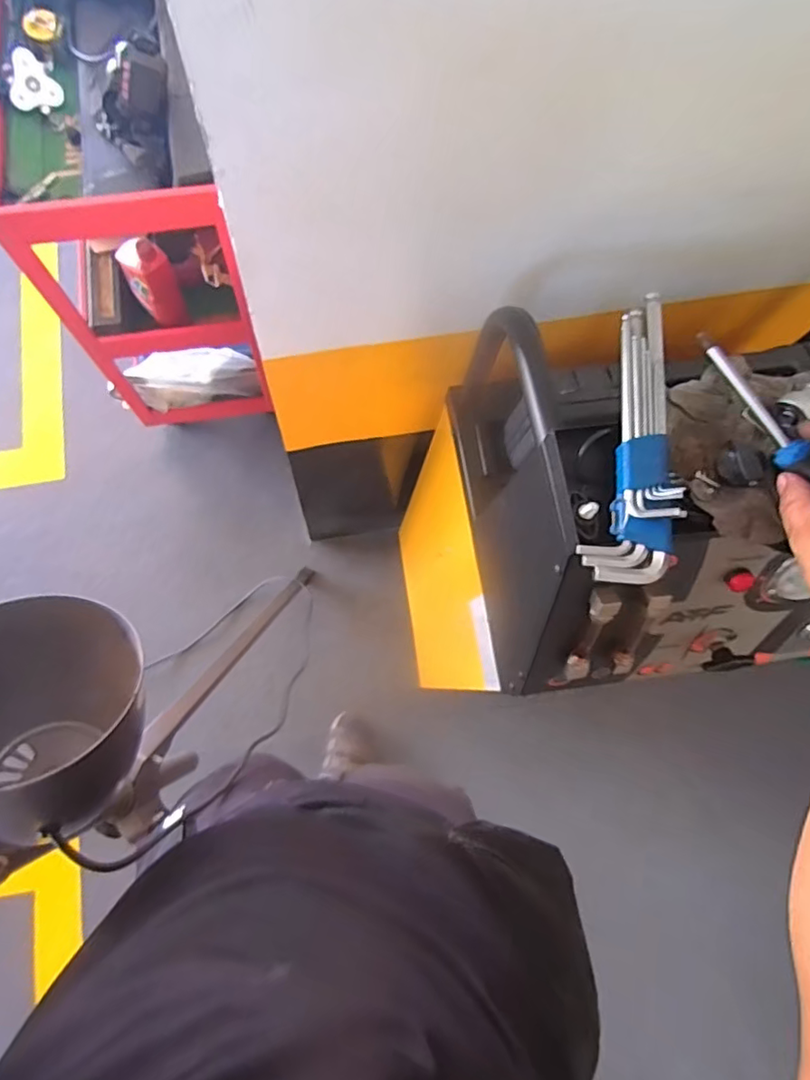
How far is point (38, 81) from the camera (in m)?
0.84
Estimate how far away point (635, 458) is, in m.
0.38
